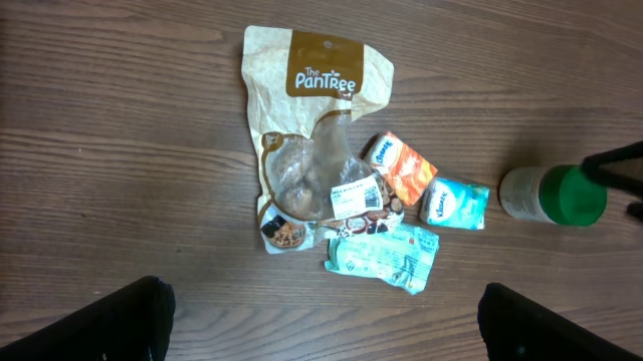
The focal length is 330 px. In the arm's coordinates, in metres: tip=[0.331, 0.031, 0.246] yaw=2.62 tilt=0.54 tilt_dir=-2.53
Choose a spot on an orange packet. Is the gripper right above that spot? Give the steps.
Orange packet: at (396, 160)
Where the gripper would land: (261, 221)
Gap right in the image ~ 0.138 m
Gap up in the image ~ 0.064 m
Image right, in the arm's axes = (cos(yaw), sin(yaw)) = (cos(2.62), sin(2.62)) = (-0.867, 0.498)
Image up, in the arm's axes = (-sin(yaw), cos(yaw)) = (-0.498, -0.867)
Move = gap right * image right + gap up * image up = 0.138 * (-0.867, 0.498) + 0.064 * (-0.498, -0.867) = (-0.152, 0.013) m
Goal = tip + move = (0.331, 0.031) + (-0.152, 0.013) = (0.179, 0.044) m
Distance to move = sqrt((-0.152)**2 + 0.013**2) = 0.153 m
Lined up (within 0.02 m)? 0.153 >= 0.02, so no
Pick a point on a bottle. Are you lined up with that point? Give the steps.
Bottle: at (548, 195)
Where the gripper would land: (261, 221)
Gap right in the image ~ 0.294 m
Gap up in the image ~ 0.030 m
Image right, in the arm's axes = (cos(yaw), sin(yaw)) = (cos(2.62), sin(2.62)) = (-0.867, 0.498)
Image up, in the arm's axes = (-sin(yaw), cos(yaw)) = (-0.498, -0.867)
Move = gap right * image right + gap up * image up = 0.294 * (-0.867, 0.498) + 0.030 * (-0.498, -0.867) = (-0.270, 0.120) m
Goal = tip + move = (0.331, 0.031) + (-0.270, 0.120) = (0.061, 0.151) m
Distance to move = sqrt((-0.270)**2 + 0.120**2) = 0.295 m
Lined up (within 0.02 m)? 0.295 >= 0.02, so no
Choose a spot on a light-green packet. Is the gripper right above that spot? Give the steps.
Light-green packet: at (389, 256)
Where the gripper would land: (261, 221)
Gap right in the image ~ 0.132 m
Gap up in the image ~ -0.037 m
Image right, in the arm's axes = (cos(yaw), sin(yaw)) = (cos(2.62), sin(2.62)) = (-0.867, 0.498)
Image up, in the arm's axes = (-sin(yaw), cos(yaw)) = (-0.498, -0.867)
Move = gap right * image right + gap up * image up = 0.132 * (-0.867, 0.498) + (-0.037) * (-0.498, -0.867) = (-0.096, 0.098) m
Goal = tip + move = (0.331, 0.031) + (-0.096, 0.098) = (0.235, 0.129) m
Distance to move = sqrt((-0.096)**2 + 0.098**2) = 0.137 m
Lined up (within 0.02 m)? 0.137 >= 0.02, so no
